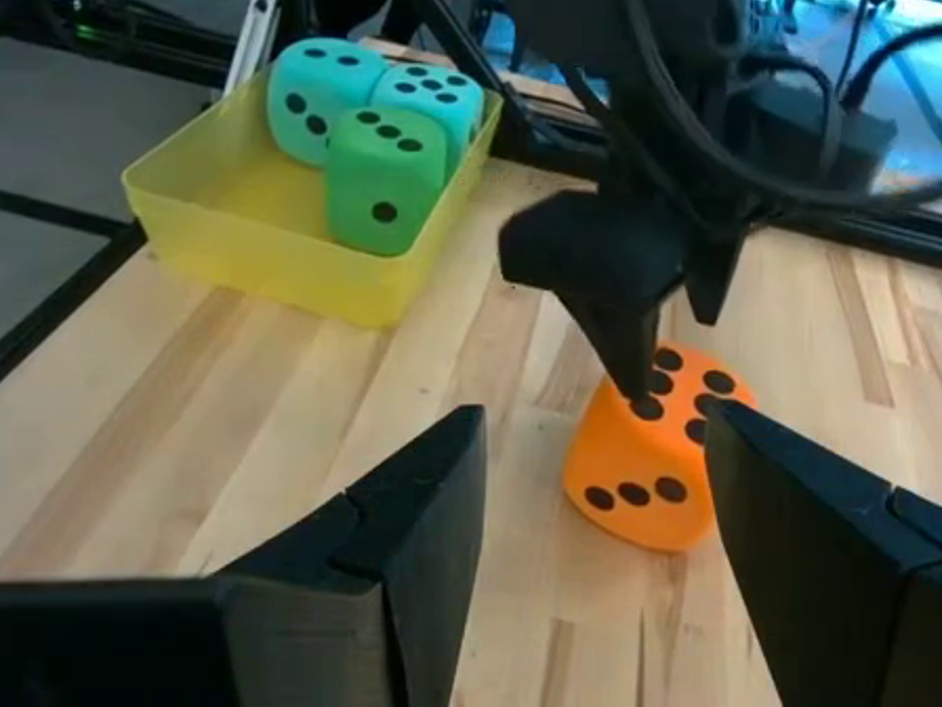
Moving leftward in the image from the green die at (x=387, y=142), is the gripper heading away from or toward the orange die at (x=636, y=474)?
Away from.
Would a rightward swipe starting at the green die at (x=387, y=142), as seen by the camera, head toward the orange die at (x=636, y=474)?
Yes.
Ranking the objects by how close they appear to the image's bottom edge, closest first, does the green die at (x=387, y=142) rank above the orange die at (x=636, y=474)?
No.
